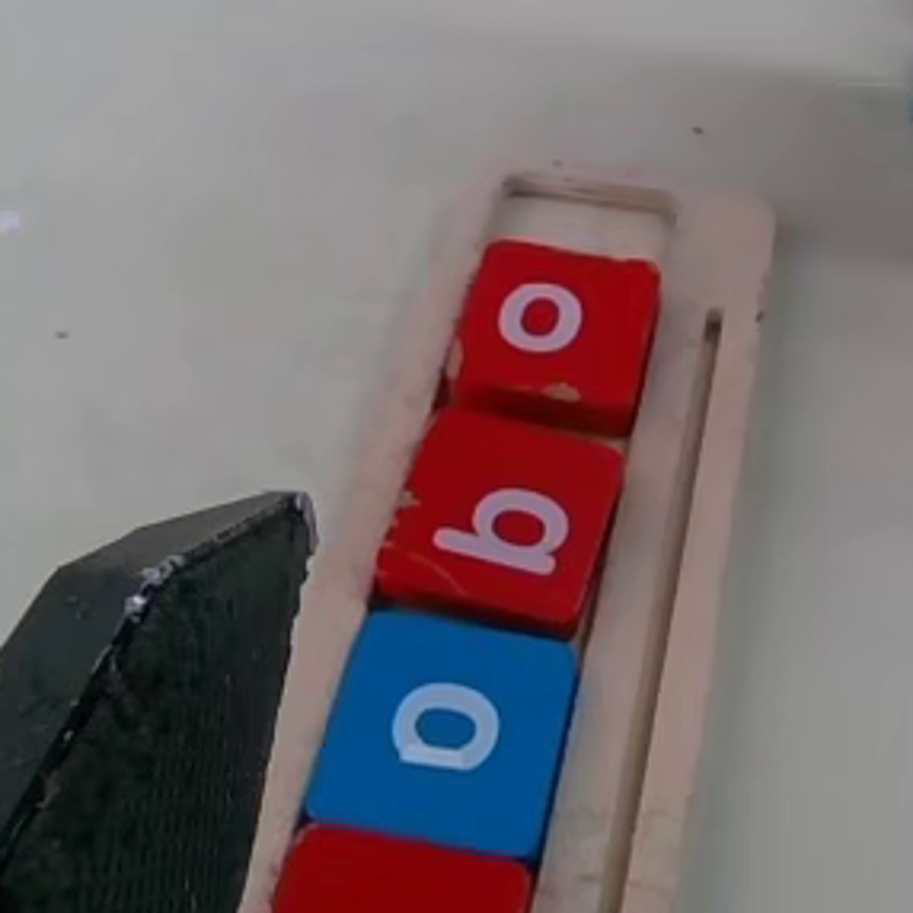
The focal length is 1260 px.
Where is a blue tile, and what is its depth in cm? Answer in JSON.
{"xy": [451, 710], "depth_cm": 17.0}
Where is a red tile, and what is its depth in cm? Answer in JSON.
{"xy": [499, 521], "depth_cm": 18.6}
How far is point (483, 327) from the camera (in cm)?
20.6
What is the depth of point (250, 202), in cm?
23.3
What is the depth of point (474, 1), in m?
0.269
